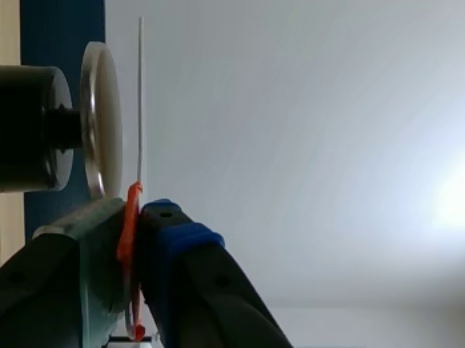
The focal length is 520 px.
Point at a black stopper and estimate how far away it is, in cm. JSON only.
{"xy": [13, 119], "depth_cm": 13.7}
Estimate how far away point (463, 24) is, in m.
1.122
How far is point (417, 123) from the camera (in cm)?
139.4
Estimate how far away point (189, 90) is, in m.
1.307
